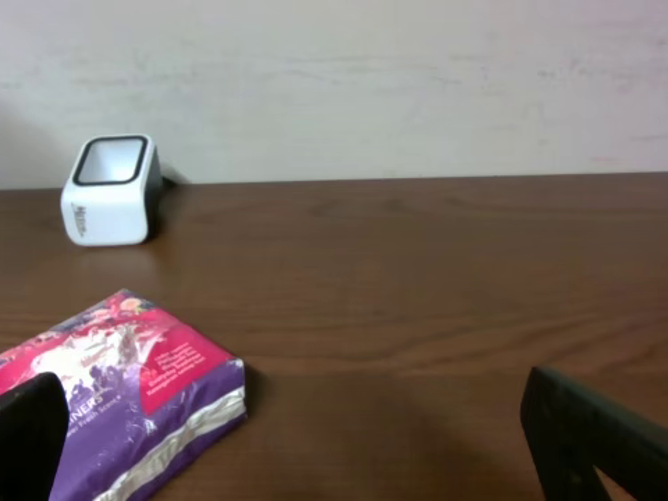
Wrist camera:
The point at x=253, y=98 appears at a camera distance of 54.8 cm.
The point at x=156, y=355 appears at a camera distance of 24.4 cm.
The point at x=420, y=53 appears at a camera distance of 53.4 cm.
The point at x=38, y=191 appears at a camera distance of 58.9 cm.
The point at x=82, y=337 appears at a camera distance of 25.1 cm.
